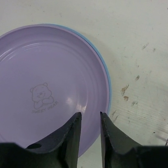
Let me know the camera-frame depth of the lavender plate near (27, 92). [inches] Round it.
9 inches
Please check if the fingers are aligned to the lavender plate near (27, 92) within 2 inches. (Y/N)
N
